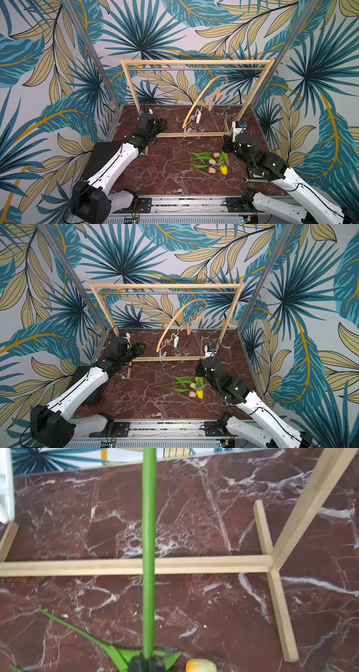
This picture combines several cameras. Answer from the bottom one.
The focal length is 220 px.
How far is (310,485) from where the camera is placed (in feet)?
0.84

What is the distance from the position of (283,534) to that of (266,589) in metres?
0.11

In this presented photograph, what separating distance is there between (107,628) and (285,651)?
0.29 metres

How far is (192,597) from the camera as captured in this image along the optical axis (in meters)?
0.41

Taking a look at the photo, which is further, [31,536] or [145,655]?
[31,536]

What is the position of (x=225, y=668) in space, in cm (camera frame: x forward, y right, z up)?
(36.2, 6.5, -15.2)

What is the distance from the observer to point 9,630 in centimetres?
40.6

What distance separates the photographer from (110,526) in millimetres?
504

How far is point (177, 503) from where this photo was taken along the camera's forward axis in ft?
1.70

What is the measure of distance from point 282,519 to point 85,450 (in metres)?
0.55

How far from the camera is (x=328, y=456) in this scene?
22.1 cm

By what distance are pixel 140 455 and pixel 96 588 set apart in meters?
0.39

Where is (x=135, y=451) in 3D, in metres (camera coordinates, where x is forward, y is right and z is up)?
(0.604, -0.130, 0.295)

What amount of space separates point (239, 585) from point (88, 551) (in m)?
0.32

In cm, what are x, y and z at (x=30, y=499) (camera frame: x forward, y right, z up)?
(57.4, -43.9, 16.6)

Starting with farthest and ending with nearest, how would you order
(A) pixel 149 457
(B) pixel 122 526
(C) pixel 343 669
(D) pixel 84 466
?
(D) pixel 84 466 → (B) pixel 122 526 → (C) pixel 343 669 → (A) pixel 149 457

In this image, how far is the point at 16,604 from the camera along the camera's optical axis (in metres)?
0.43

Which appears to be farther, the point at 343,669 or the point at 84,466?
the point at 84,466

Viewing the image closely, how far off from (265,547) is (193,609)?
166mm

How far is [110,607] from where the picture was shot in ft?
1.36

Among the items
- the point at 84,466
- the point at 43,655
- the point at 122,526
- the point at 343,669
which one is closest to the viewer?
the point at 343,669

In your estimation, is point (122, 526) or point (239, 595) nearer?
point (239, 595)

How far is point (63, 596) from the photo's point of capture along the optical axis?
431 millimetres
